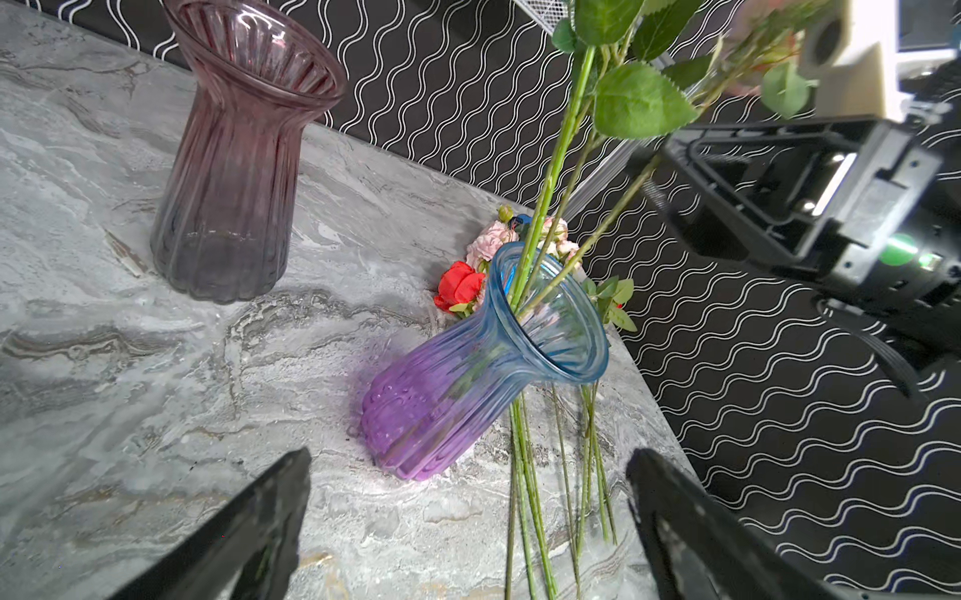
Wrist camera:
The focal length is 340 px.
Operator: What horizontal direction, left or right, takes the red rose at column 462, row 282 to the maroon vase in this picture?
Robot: left
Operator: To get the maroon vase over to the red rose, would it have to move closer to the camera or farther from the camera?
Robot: farther
